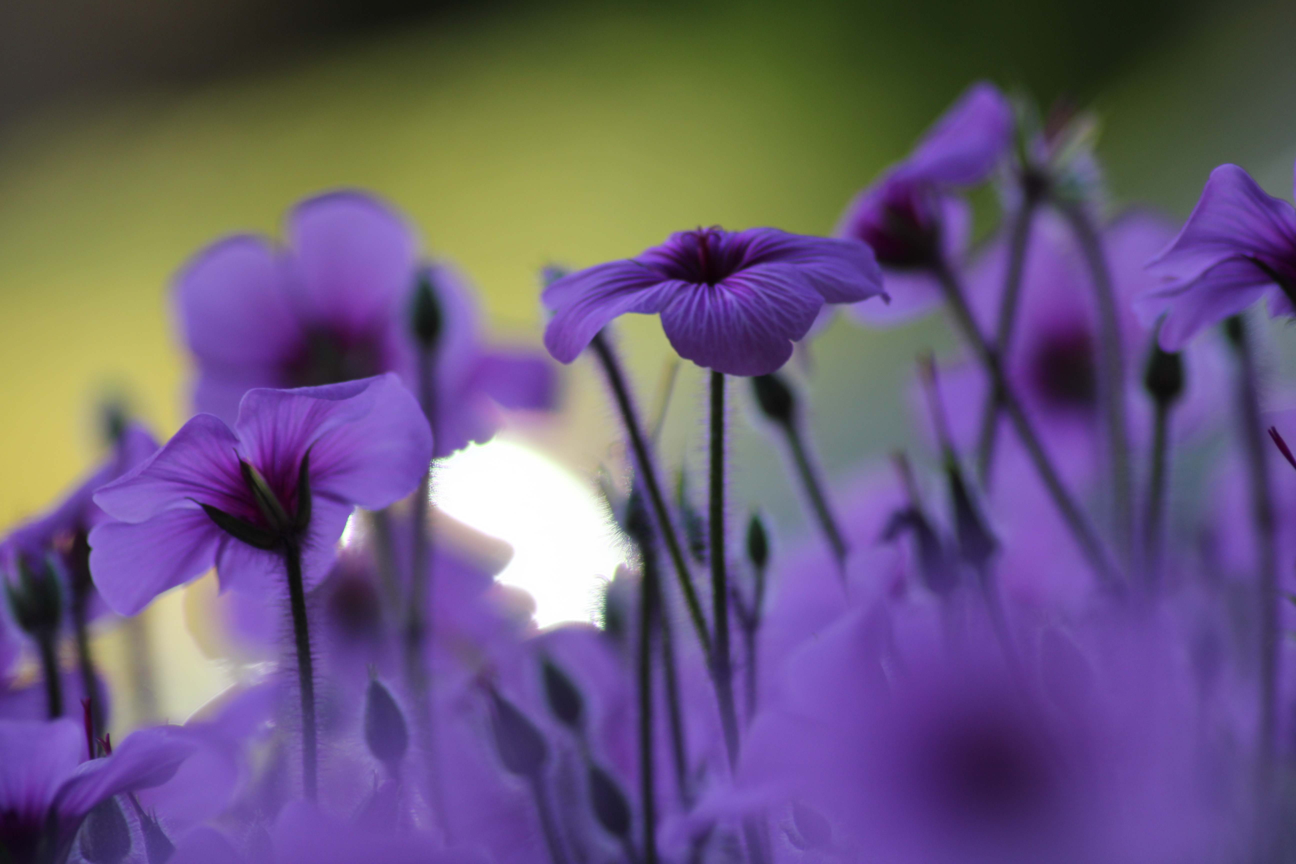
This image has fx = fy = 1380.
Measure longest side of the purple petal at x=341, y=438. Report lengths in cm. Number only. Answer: 1.8
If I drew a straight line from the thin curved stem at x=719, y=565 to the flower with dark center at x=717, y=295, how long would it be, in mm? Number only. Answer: 25
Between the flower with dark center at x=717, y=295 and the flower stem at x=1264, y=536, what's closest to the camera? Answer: flower with dark center
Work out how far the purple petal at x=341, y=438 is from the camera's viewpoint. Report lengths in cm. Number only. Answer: 13.1
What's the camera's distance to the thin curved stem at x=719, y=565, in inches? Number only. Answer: 5.1
